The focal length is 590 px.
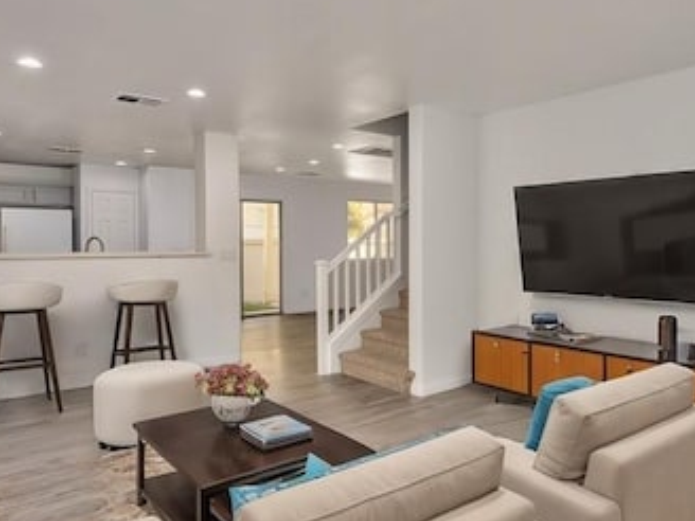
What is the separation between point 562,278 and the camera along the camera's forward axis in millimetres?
4346

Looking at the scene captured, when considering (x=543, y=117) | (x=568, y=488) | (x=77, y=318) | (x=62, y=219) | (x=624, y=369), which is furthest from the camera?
(x=62, y=219)

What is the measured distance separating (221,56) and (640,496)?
10.3 feet

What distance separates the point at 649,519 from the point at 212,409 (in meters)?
2.03

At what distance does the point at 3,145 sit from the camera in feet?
22.4

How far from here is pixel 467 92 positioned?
14.1ft

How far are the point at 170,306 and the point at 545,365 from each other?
3.59 metres

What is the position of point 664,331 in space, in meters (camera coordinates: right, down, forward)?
(1.92, 0.43, 3.37)

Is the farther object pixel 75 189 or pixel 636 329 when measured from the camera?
pixel 75 189

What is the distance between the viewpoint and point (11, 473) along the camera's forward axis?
11.5ft

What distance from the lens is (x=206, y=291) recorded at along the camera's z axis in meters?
6.05

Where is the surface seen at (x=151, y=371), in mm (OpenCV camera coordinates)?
(-1165, 672, 3762)

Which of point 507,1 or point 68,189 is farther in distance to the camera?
point 68,189

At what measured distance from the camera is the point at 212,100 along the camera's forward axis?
468 centimetres

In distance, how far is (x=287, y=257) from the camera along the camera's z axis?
9.83 meters

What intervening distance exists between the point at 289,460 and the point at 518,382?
7.92ft

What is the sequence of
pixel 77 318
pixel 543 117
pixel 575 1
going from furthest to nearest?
pixel 77 318 > pixel 543 117 > pixel 575 1

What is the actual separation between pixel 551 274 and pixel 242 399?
2.69 meters

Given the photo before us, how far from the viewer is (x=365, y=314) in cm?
585

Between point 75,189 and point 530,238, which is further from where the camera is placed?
point 75,189

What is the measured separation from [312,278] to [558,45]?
286 inches

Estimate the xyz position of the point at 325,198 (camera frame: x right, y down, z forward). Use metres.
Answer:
(-0.33, -1.08, 10.19)

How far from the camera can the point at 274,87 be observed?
14.0 feet
